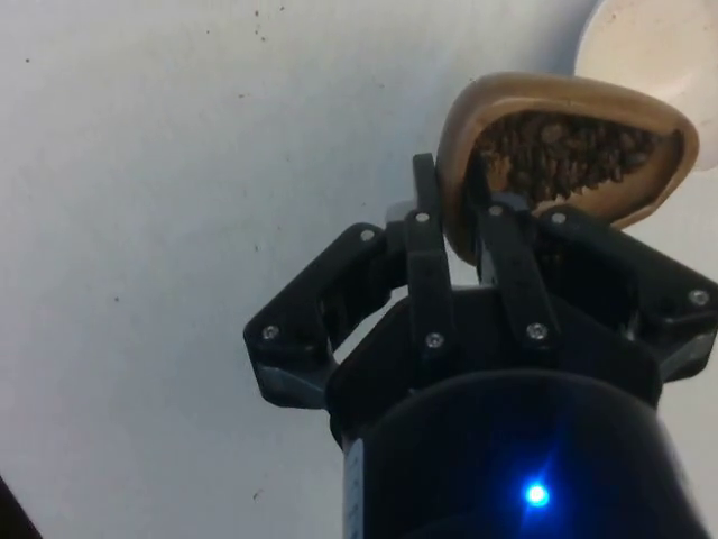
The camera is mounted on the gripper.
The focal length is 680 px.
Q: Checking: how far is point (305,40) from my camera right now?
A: roughly 39.6 centimetres
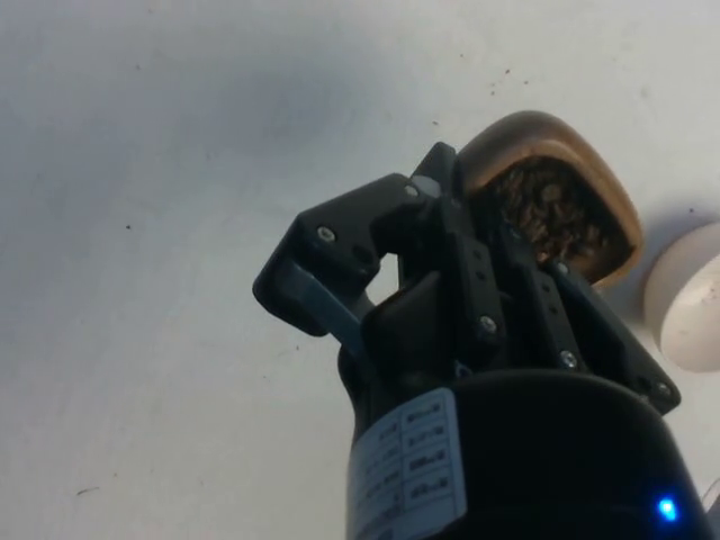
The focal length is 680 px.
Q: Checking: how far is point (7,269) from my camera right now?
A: roughly 38.8 centimetres
